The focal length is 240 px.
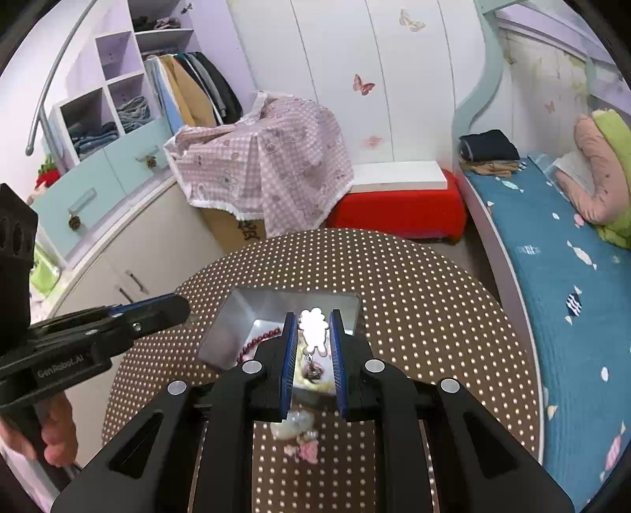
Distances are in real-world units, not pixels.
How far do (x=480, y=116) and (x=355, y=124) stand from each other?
2.537 feet

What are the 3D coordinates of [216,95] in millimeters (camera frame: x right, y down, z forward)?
(-523, -925, 1047)

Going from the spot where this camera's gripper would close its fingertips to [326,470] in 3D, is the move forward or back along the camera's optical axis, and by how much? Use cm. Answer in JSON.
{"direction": "forward", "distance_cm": 3.0}

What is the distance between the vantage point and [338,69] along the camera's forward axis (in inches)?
41.12

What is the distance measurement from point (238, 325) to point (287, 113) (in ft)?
3.35

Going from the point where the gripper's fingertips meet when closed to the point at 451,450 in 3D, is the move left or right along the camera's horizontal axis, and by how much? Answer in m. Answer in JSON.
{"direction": "right", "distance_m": 0.035}

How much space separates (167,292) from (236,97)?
1.16 m

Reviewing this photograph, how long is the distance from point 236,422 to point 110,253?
899 mm

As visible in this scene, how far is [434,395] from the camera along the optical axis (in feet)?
0.21

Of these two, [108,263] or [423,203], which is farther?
[423,203]

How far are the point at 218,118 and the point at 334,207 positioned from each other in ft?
2.65

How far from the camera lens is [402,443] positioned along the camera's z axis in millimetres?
45

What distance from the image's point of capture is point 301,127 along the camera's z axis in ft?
3.18

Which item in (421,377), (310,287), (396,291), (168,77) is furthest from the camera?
(168,77)

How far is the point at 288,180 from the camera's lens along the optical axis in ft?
2.84

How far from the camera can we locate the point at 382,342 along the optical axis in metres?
0.25

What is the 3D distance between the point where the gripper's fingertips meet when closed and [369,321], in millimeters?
159

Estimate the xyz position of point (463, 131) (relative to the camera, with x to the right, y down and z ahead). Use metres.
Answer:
(0.878, -0.754, 1.053)

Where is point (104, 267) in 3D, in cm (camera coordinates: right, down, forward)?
(-70.5, 1.7, 61.1)

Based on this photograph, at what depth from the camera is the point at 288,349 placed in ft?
0.30

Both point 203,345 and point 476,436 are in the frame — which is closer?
point 476,436

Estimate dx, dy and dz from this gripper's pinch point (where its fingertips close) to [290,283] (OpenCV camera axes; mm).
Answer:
(-30, -7, 218)

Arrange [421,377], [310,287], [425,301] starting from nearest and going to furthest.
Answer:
[421,377]
[425,301]
[310,287]

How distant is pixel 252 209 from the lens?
86.0 centimetres

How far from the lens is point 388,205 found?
1189mm

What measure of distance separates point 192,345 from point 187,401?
0.932ft
